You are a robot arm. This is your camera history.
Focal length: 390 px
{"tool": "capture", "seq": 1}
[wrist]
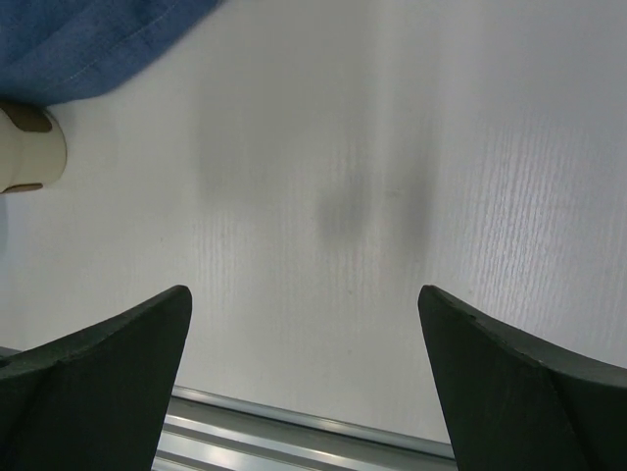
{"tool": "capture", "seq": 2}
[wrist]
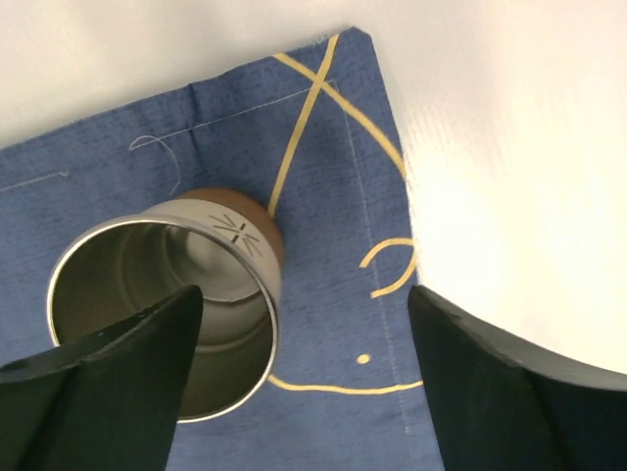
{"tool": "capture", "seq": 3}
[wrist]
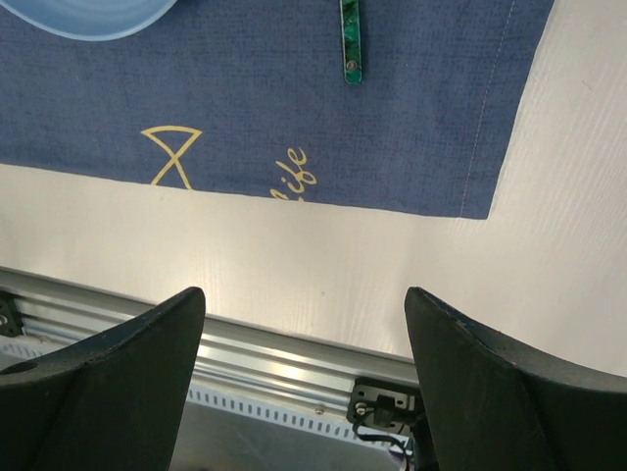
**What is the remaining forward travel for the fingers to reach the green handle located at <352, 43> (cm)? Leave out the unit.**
16.0

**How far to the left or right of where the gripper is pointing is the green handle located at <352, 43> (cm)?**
2.8 to the right

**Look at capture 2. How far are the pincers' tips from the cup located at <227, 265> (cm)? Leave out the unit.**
7.0

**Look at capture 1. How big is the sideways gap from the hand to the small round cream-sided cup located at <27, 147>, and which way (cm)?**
20.0 to the left

